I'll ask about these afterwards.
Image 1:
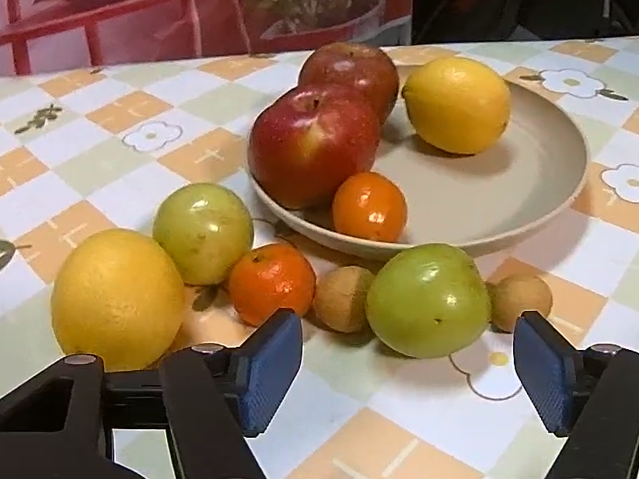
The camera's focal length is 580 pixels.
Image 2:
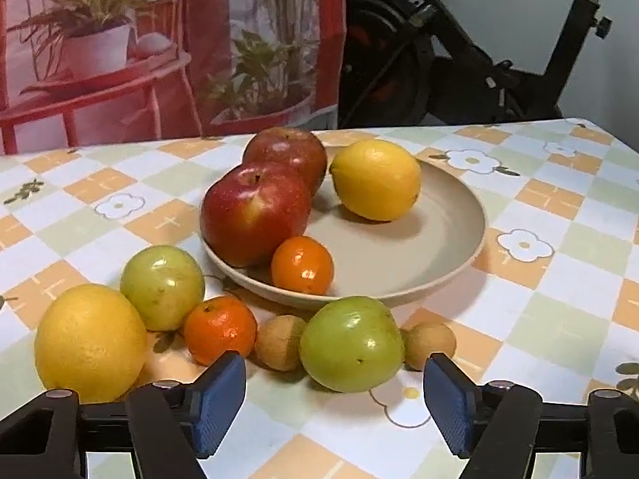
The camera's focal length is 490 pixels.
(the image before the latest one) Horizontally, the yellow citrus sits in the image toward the left.
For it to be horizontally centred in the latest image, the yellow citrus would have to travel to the right.
